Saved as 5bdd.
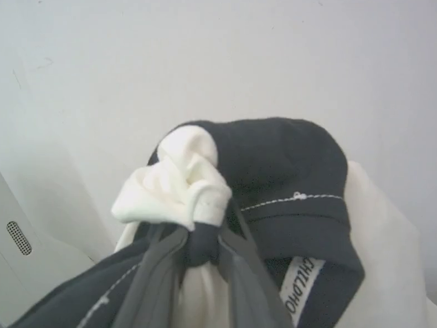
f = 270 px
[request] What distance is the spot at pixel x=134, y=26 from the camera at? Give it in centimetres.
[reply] 53 centimetres
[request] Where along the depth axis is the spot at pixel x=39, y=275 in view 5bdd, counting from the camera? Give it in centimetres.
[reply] 59 centimetres
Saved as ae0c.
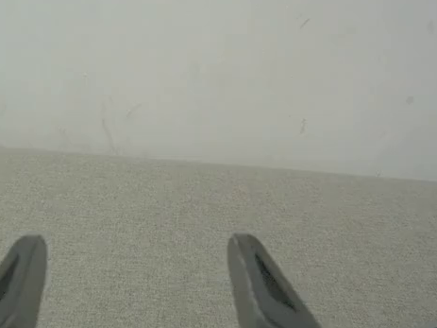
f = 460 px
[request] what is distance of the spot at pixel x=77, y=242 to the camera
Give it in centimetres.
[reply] 33 centimetres
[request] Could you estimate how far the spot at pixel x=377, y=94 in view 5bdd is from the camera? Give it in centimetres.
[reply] 44 centimetres
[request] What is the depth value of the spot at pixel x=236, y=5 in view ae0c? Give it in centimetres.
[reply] 56 centimetres
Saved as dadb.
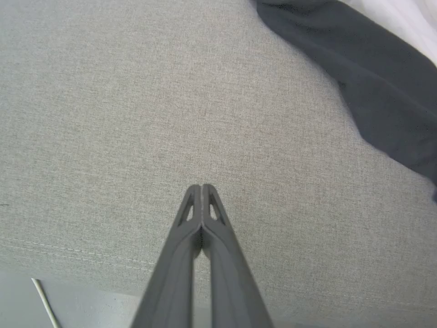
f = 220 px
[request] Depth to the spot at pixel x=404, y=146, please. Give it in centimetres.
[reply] 20 centimetres
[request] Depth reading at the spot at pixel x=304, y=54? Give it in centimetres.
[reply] 24 centimetres
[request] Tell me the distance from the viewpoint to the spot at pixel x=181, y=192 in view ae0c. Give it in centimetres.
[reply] 42 centimetres
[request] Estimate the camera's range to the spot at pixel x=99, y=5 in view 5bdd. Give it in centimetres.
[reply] 54 centimetres
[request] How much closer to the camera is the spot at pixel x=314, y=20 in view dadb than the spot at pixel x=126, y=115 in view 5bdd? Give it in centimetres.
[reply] 40 centimetres
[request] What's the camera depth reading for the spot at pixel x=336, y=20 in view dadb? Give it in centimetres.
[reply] 21 centimetres
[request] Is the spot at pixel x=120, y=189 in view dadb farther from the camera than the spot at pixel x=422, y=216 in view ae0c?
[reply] no
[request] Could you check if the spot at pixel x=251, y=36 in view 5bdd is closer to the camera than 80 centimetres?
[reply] yes
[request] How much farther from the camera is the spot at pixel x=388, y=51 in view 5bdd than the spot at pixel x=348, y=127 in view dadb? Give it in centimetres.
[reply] 19 centimetres
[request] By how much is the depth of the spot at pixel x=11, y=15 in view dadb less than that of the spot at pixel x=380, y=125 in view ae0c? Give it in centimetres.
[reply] 40 centimetres
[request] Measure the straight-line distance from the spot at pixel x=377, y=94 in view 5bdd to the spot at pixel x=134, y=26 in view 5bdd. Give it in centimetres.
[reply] 46 centimetres
